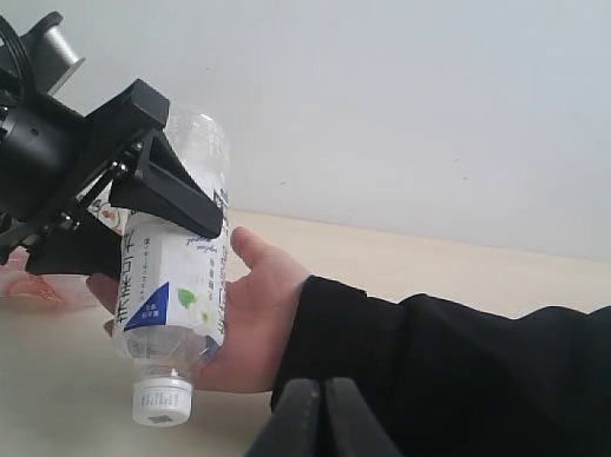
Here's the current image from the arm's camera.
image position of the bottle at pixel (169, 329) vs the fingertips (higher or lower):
higher
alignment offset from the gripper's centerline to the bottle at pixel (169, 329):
7.0 centimetres to the left, 5.4 centimetres down
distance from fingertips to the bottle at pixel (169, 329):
17.2 centimetres
